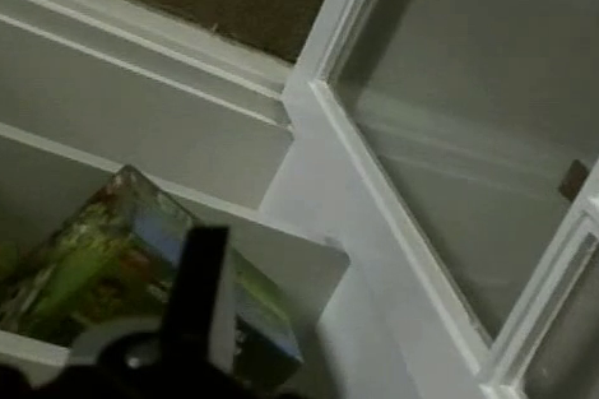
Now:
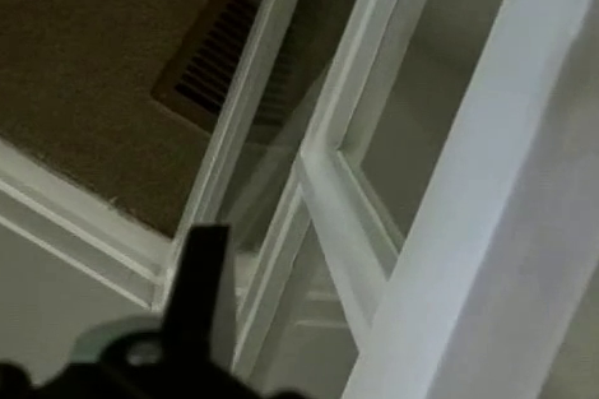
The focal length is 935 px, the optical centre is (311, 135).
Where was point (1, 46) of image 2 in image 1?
out of view
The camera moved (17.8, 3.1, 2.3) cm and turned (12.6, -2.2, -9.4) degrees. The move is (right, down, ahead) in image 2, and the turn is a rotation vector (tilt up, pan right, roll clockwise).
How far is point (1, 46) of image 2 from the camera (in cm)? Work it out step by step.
In image 1: out of view, so can't triangulate
Estimated depth ≈ 114.0 cm
